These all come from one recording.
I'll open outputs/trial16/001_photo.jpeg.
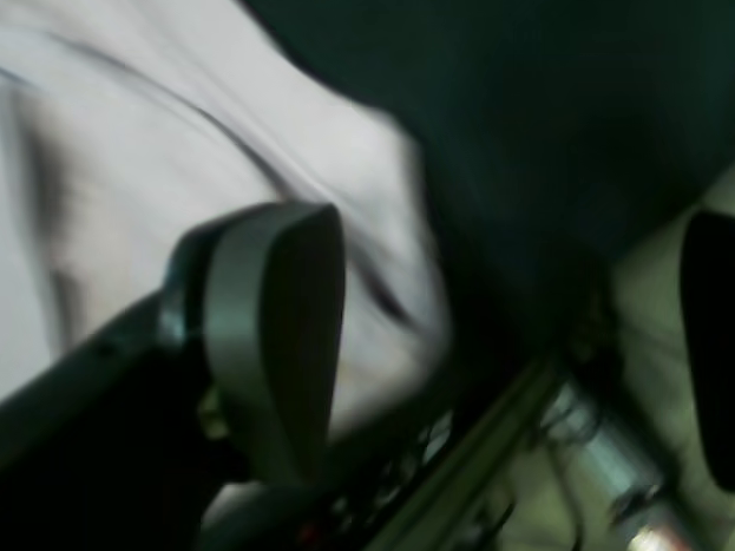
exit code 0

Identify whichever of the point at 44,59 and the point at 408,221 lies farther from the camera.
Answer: The point at 44,59
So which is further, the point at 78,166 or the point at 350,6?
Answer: The point at 78,166
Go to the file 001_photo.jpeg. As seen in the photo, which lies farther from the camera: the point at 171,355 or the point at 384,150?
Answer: The point at 384,150
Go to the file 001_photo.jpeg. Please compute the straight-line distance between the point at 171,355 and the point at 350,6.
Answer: 109 mm
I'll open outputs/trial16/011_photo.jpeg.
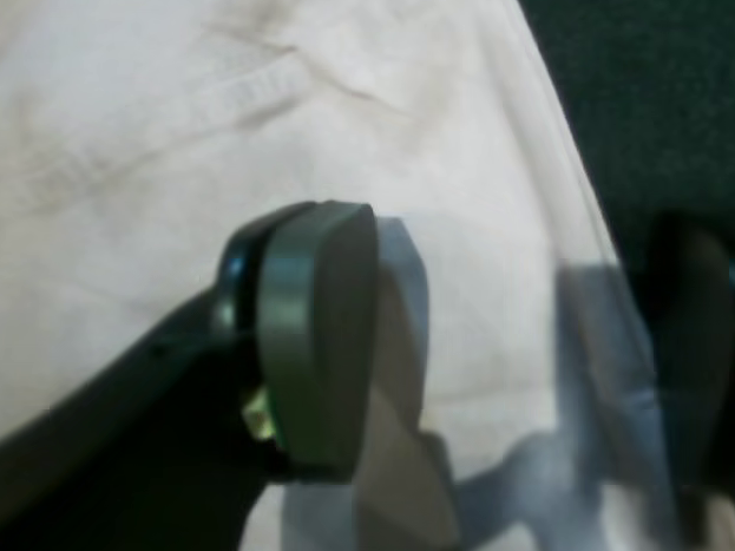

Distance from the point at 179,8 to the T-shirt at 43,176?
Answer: 41 mm
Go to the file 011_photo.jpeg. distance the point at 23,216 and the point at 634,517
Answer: 128 mm
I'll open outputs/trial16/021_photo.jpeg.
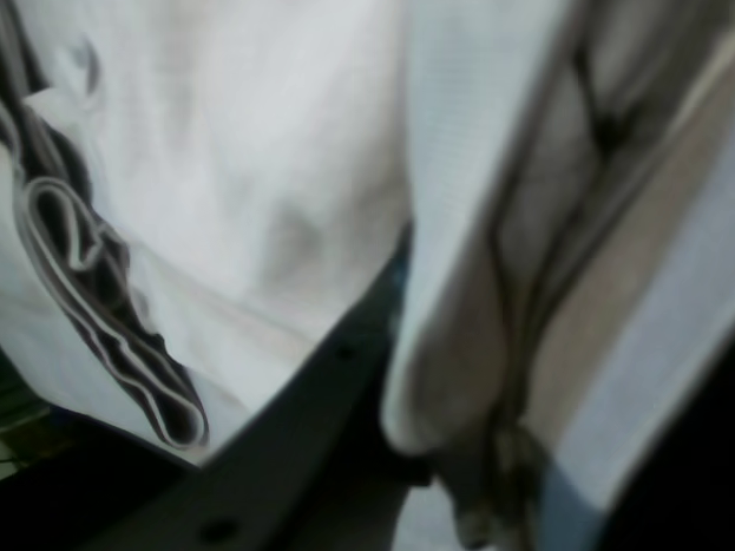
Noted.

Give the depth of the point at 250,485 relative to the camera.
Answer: 65 mm
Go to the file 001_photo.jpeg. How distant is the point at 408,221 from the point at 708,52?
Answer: 77 mm
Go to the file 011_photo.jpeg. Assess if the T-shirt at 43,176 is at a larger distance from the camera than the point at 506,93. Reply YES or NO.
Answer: YES
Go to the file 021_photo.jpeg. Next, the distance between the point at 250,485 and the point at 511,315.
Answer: 41 mm
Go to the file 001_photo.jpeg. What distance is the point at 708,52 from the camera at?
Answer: 122 mm
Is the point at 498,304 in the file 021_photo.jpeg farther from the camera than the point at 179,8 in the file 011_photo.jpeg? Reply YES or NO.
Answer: NO
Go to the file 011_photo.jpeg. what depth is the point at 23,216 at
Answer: 142 mm
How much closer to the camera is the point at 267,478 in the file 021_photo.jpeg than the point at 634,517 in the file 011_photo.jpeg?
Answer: 36 mm
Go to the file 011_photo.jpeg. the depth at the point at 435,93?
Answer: 112 mm
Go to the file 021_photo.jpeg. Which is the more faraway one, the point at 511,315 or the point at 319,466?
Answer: The point at 511,315
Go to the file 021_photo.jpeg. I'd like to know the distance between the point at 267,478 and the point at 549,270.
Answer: 46 mm
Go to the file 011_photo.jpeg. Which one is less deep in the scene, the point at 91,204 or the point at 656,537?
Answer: The point at 656,537
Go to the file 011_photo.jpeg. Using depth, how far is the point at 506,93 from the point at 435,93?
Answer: 12 mm
